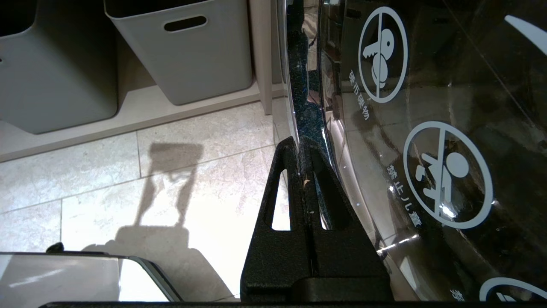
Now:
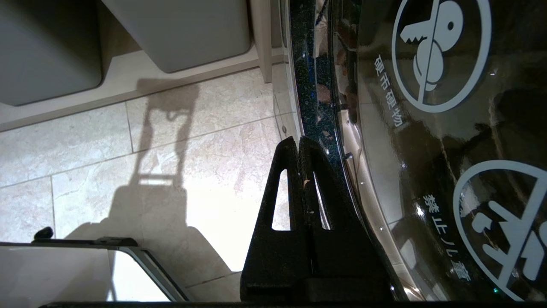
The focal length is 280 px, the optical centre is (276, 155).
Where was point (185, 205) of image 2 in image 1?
[187, 227]
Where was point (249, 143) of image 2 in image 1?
[250, 169]
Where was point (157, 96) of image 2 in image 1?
[166, 126]
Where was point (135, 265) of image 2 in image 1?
[144, 272]
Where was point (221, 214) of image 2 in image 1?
[222, 237]
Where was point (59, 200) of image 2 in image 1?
[67, 222]
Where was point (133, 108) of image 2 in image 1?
[143, 137]
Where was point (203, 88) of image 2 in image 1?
[209, 119]
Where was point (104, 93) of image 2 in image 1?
[118, 123]
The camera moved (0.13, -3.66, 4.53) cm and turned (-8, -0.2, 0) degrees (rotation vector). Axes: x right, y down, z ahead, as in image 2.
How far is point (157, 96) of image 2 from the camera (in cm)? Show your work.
Match in image 1: (166, 126)
Lens distortion: small
Without the rotation = (166, 126) rotated by (8, 0.2, 0) degrees = (164, 86)
Disparity in y = 86 − 96 = -10 px
Pixels from centre = 86 − 155 = -69 px
Depth = (focal length × move down − pixels from centre × move ahead) / disparity = (280 × (-3.66) − (-69) × 4.53) / (-10) = (-1024.8 − (-312.57)) / (-10) = -712.23 / (-10) = 71.2 cm
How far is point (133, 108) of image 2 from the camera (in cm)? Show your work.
Match in image 1: (143, 137)
Lens distortion: small
Without the rotation = (143, 137) rotated by (8, 0.2, 0) degrees = (142, 97)
Disparity in y = 97 − 108 = -11 px
Pixels from centre = 97 − 155 = -58 px
Depth = (focal length × move down − pixels from centre × move ahead) / disparity = (280 × (-3.66) − (-58) × 4.53) / (-11) = (-1024.8 − (-262.74)) / (-11) = -762.06 / (-11) = 69.3 cm
